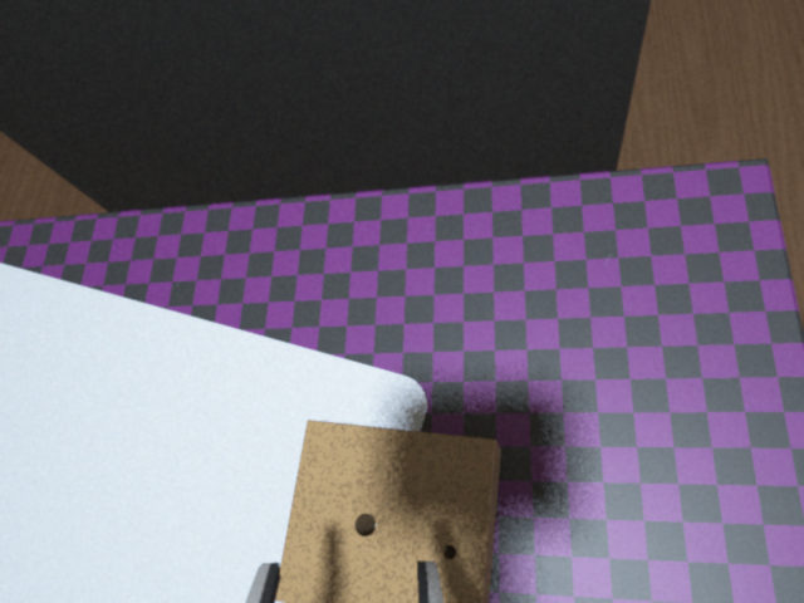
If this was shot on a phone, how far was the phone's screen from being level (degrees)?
24

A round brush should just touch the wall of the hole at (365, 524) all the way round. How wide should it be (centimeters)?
0.7

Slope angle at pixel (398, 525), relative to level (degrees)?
0

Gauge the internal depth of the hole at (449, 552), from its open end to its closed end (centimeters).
0.7

